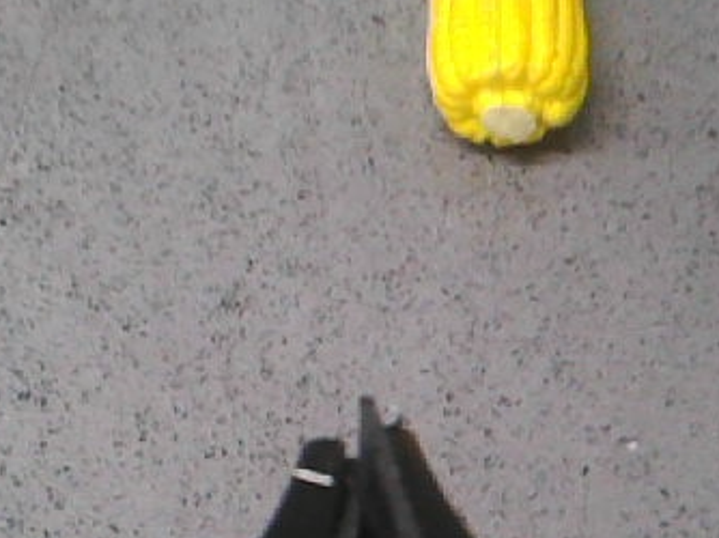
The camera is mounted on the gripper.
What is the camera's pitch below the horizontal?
55 degrees.
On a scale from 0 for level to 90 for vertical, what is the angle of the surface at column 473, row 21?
24 degrees.
